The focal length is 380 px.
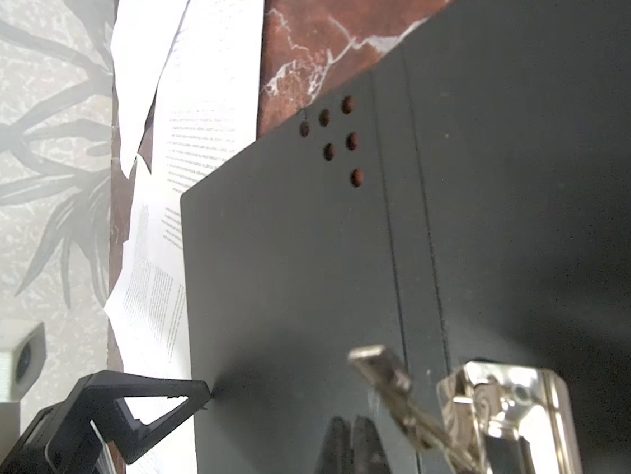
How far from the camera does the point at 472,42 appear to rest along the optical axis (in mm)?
110

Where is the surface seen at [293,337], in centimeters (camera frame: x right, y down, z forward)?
(-1.0, 4.7, 19.7)

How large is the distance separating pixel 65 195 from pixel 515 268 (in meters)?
0.706

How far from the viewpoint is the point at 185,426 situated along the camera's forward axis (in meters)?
0.339

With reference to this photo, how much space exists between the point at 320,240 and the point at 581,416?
113mm

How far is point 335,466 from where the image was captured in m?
0.078

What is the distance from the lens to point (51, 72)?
1.957ft

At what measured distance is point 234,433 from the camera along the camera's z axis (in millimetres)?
260

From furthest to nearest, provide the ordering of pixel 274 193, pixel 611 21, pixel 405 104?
pixel 274 193, pixel 405 104, pixel 611 21

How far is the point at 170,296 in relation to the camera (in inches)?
14.30

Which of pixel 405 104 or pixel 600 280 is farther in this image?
pixel 405 104

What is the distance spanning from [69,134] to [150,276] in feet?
1.170

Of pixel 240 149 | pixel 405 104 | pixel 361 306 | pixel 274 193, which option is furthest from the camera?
pixel 240 149

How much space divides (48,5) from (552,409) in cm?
75.3

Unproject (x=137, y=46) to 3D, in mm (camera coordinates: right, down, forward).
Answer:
(-200, -205, 441)

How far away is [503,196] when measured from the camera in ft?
0.342

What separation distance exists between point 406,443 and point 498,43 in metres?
0.130

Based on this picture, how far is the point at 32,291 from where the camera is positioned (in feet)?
2.112

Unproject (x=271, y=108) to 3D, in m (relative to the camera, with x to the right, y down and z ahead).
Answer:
(-0.024, -0.068, 0.214)

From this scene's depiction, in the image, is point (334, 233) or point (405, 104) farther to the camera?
point (334, 233)

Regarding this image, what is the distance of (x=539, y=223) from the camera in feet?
0.317

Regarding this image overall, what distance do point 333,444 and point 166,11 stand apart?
0.390 metres

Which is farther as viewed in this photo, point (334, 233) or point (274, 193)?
point (274, 193)
